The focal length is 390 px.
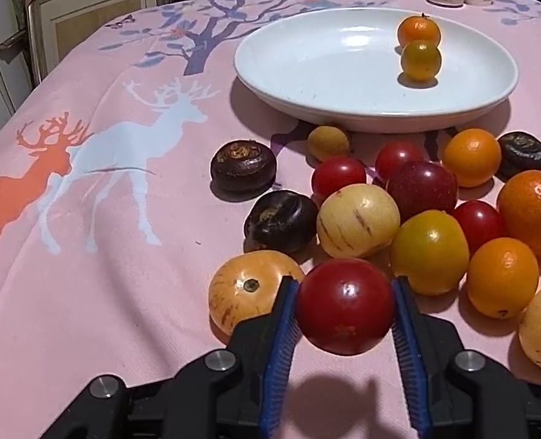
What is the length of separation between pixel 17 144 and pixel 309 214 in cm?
30.5

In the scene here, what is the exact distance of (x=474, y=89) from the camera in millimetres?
291

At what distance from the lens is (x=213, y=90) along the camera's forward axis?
0.356 metres

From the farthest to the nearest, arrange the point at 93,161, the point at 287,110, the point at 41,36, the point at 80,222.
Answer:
the point at 41,36
the point at 93,161
the point at 287,110
the point at 80,222

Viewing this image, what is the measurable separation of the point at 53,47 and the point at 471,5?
4.887ft

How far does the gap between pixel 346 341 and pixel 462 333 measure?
86 millimetres

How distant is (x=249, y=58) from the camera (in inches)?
13.20

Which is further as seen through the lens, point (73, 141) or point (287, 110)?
point (73, 141)

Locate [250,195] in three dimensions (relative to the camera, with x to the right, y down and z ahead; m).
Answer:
(-0.013, -0.015, 0.244)

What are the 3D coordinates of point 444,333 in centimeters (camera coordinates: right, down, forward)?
(4.2, 2.9, 8.6)

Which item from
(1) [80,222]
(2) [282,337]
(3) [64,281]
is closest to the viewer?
(2) [282,337]

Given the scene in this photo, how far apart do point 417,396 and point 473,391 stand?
0.012m

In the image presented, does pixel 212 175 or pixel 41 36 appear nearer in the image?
pixel 212 175

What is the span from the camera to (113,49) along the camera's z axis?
49.7 cm

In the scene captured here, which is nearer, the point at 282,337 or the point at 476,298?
the point at 282,337

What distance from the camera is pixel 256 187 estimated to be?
240mm

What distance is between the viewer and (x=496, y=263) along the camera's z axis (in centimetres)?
14.4

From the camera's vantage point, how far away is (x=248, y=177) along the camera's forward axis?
0.771 ft

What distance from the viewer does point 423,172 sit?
18.6cm

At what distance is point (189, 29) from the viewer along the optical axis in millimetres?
512

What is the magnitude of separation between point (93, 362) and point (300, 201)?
134mm

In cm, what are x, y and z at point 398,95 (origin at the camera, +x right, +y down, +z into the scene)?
(10.5, -10.4, 29.7)
